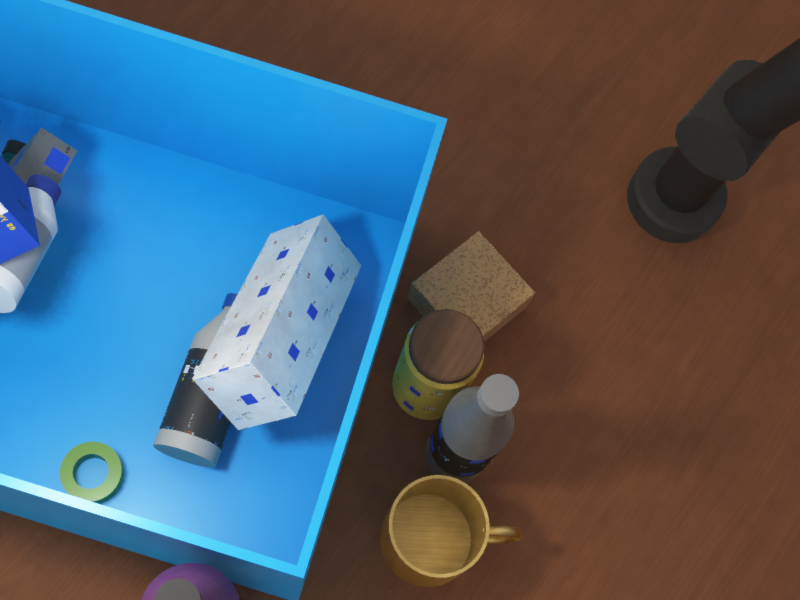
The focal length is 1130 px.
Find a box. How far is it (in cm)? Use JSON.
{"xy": [279, 325], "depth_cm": 97.2}
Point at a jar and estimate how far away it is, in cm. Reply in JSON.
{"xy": [437, 362], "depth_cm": 97.6}
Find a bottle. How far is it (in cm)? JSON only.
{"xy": [473, 429], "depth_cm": 93.1}
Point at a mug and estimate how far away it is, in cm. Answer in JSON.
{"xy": [438, 531], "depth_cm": 106.5}
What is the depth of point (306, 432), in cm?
108.4
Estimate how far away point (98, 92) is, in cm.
109.3
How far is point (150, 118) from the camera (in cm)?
111.3
